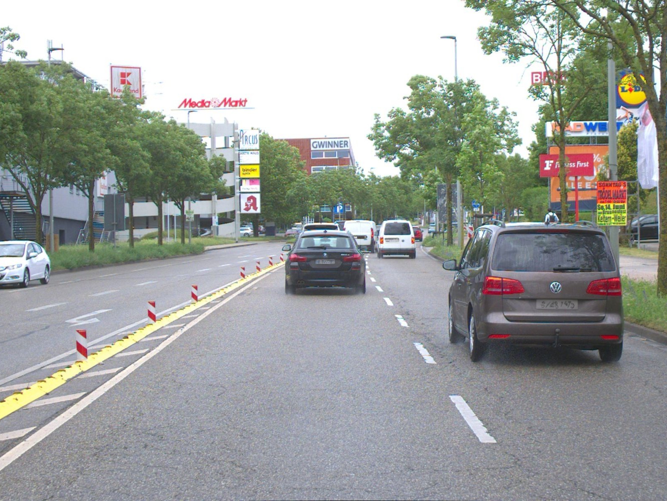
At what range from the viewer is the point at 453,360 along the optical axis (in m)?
16.8

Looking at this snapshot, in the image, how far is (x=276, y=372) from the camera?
15597mm

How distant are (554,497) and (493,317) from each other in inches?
282

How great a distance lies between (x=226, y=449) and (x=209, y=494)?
5.32 ft

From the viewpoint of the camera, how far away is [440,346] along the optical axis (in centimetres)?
1875

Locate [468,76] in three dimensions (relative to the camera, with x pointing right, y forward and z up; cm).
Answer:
(589, 6209, 753)

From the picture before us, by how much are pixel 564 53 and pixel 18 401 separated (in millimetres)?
21911

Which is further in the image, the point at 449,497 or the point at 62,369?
the point at 62,369

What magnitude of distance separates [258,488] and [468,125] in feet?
178

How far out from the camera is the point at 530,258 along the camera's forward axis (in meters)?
15.6

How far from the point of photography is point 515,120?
2413 inches

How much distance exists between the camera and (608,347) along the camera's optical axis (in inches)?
598

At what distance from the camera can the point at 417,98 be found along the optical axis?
239 feet

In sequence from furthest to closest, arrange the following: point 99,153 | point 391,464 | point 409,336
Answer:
point 99,153 → point 409,336 → point 391,464

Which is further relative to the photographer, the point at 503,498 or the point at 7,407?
the point at 7,407

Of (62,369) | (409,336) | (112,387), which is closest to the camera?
(112,387)

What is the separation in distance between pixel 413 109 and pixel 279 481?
205 feet

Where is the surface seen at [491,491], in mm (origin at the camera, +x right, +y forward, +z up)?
(943, 8539, -1431)

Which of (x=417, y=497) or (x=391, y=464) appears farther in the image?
(x=391, y=464)

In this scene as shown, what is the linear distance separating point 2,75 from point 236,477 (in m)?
47.6

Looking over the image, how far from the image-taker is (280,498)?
27.4ft

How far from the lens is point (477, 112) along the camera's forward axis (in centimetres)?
6196

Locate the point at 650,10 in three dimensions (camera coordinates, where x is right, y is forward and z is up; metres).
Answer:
(5.78, 25.96, 4.34)
